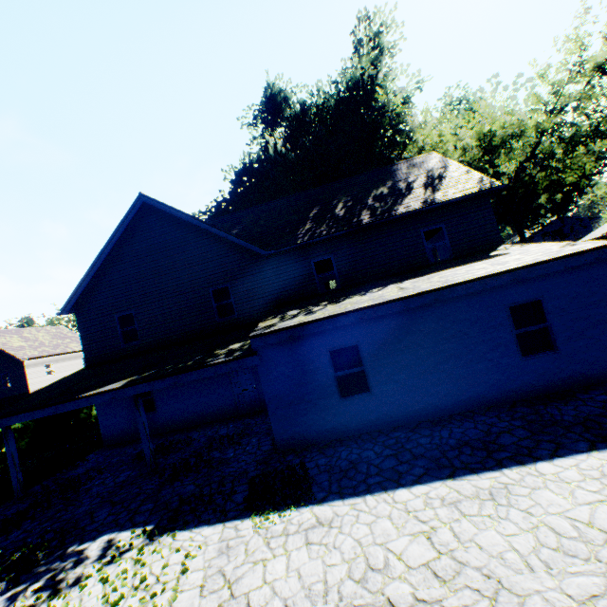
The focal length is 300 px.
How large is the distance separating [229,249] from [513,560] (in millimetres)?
13533

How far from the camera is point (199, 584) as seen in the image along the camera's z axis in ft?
15.3

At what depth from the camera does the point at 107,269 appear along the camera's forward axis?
15086mm

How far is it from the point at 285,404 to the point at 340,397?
164 centimetres

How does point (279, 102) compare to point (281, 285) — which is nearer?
point (281, 285)

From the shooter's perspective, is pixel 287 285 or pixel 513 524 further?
pixel 287 285

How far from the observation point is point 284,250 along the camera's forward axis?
44.9 feet

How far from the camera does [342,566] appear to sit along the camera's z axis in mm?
4301

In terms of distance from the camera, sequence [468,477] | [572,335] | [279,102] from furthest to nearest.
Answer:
1. [279,102]
2. [572,335]
3. [468,477]

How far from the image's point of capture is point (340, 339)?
28.6 ft

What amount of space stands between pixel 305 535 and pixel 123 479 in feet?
25.3

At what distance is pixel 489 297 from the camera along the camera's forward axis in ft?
27.2

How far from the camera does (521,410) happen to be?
24.8 feet

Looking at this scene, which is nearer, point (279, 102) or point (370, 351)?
point (370, 351)

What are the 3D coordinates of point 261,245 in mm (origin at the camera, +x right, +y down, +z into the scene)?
(-2034, -2811, 14625)

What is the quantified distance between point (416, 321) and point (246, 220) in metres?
12.8

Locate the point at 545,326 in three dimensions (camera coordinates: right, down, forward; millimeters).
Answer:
(6494, 623, 8133)

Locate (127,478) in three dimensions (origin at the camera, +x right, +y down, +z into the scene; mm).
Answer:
(-5684, 5653, 9805)

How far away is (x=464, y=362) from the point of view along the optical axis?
8312 mm

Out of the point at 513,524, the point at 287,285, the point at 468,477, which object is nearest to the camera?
the point at 513,524

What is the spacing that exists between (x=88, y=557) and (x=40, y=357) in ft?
122

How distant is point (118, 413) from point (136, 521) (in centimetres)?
939

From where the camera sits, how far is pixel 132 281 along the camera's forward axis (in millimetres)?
14914
